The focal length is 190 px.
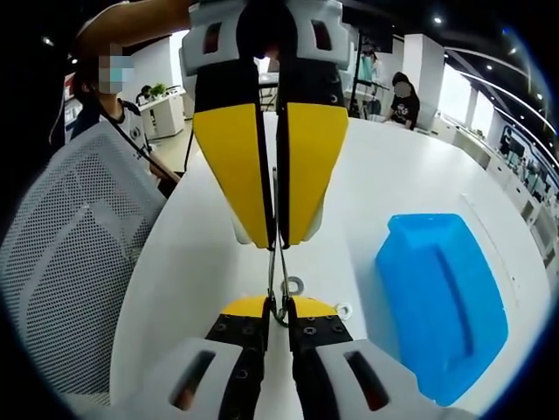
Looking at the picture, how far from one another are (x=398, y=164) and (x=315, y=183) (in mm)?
377

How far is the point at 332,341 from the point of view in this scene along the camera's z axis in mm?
60

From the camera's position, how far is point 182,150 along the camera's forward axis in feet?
6.939

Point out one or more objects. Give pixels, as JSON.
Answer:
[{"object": "thin metal tweezers", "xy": [277, 254]}]

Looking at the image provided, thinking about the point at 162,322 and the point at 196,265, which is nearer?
the point at 162,322

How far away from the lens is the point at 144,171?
0.665 feet

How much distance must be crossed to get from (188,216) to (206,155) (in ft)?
0.602

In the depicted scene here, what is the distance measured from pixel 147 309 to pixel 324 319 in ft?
0.509

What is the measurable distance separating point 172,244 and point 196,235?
3.0 cm

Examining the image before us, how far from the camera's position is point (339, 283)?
0.497ft

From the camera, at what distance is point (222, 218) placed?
0.681ft

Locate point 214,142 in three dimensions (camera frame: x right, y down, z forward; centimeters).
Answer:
(-2.0, -2.2, 5.0)

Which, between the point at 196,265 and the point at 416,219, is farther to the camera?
the point at 196,265

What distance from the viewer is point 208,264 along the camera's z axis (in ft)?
0.534

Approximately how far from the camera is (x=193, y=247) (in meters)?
0.176

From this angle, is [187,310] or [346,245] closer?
[187,310]

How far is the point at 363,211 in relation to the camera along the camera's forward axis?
22.0 cm

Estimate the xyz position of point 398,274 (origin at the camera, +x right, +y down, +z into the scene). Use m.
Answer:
(0.097, 0.050, 0.125)
